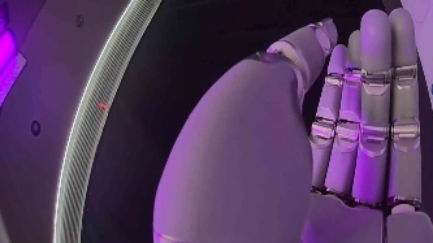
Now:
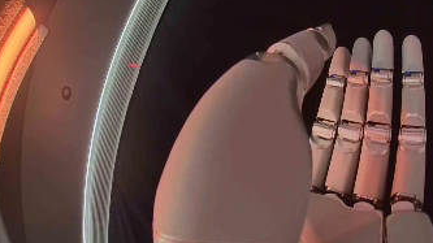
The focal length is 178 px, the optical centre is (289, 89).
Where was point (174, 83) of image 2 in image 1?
[144, 127]
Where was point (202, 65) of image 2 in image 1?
[172, 109]
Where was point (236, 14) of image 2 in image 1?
[205, 59]
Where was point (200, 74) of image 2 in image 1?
[171, 118]
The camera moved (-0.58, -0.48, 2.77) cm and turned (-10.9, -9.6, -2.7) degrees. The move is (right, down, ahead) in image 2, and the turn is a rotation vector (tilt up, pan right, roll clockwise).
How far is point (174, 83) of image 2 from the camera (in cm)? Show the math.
Match in image 1: (144, 127)
Lens distortion: too large to triangulate
Depth: about 98.5 cm
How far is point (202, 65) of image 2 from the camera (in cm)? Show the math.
Match in image 1: (172, 109)
Lens distortion: too large to triangulate
Depth: about 93.6 cm
